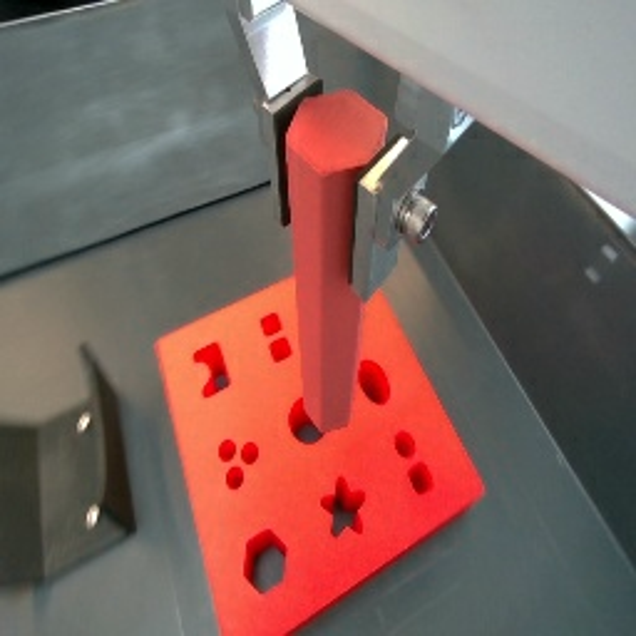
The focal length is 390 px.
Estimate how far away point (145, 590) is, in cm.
33.3
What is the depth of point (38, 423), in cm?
38.9
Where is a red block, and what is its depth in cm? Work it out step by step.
Position in the image: (269, 490)
Edge pixels: (192, 501), (428, 383)
Size in pixels = √((428 - 192)² + (501 - 383)²) = 264 px
Real size ≈ 22.4 cm
Distance from the camera = focal length · real size / size in pixels = 390 · 22.4 / 264 = 33.1 cm
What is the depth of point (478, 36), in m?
0.065
